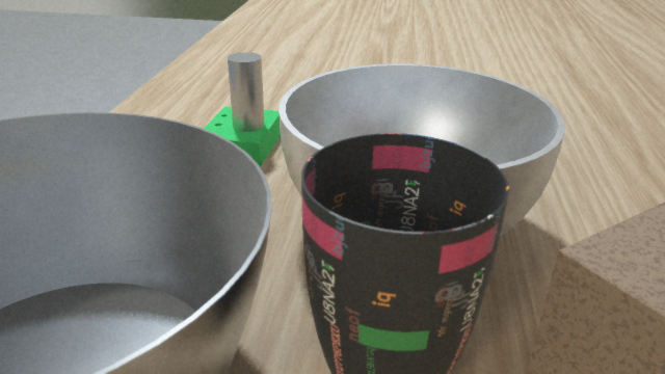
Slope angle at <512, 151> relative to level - 70°
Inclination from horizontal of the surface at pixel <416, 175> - 89°
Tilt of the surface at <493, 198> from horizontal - 89°
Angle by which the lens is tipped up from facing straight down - 60°
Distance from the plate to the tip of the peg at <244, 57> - 0.062m
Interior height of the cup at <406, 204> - 0.107m
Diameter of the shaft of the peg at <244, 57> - 0.028m
